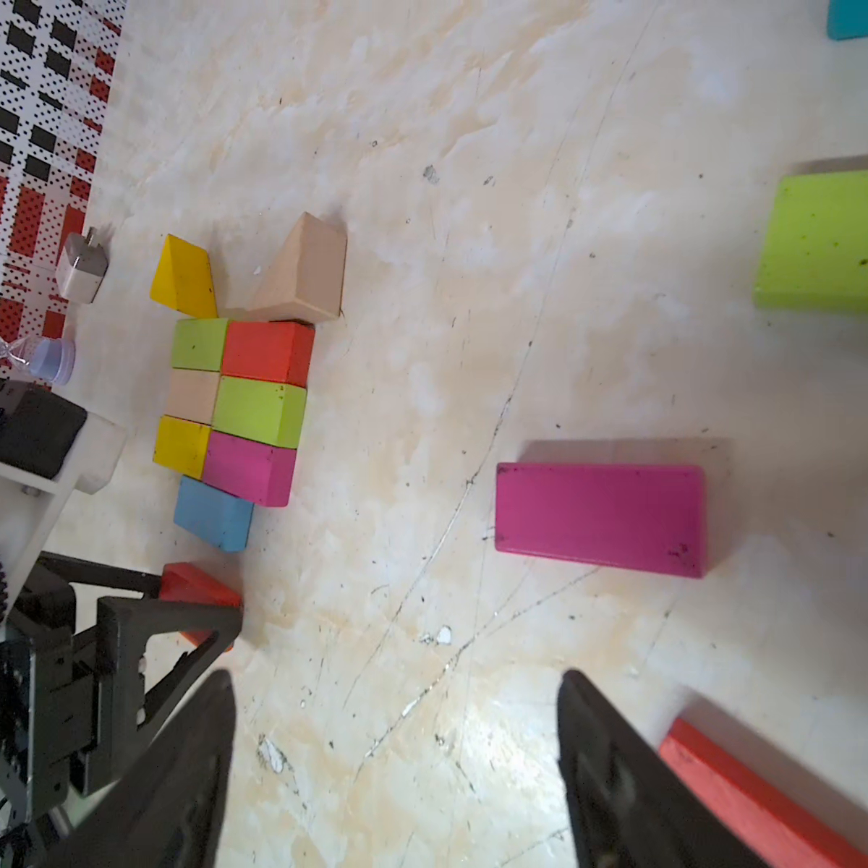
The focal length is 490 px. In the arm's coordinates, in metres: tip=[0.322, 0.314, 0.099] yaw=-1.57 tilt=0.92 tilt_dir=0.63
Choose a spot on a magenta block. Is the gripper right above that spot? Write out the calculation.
Magenta block: at (588, 513)
Spot straight below the gripper: (552, 641)
Error right in the picture ≈ 0.020 m
Error up in the picture ≈ 0.038 m
Picture right, in the arm's axes = (cos(yaw), sin(yaw)) = (cos(-1.57), sin(-1.57)) = (0.001, -1.000)
Picture up, in the arm's axes = (-sin(yaw), cos(yaw)) = (1.000, 0.001)
Move = error right × picture right + error up × picture up = 0.020 × (0.001, -1.000) + 0.038 × (1.000, 0.001) = (0.038, -0.020) m
Target = tip + move = (0.322, 0.314) + (0.038, -0.020) = (0.360, 0.294) m
Distance to move = √(0.038² + (-0.020)²) = 0.043 m
Lined up (within 0.02 m)? 0.043 ≥ 0.02, so no
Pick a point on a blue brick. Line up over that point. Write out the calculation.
Blue brick: at (212, 513)
Spot straight below the gripper: (552, 641)
Error right in the picture ≈ -0.185 m
Error up in the picture ≈ 0.045 m
Picture right, in the arm's axes = (cos(yaw), sin(yaw)) = (cos(-1.57), sin(-1.57)) = (0.001, -1.000)
Picture up, in the arm's axes = (-sin(yaw), cos(yaw)) = (1.000, 0.001)
Move = error right × picture right + error up × picture up = -0.185 × (0.001, -1.000) + 0.045 × (1.000, 0.001) = (0.045, 0.185) m
Target = tip + move = (0.322, 0.314) + (0.045, 0.185) = (0.367, 0.499) m
Distance to move = √(0.045² + 0.185²) = 0.190 m
Already lined up (within 0.02 m)? 0.190 ≥ 0.02, so no
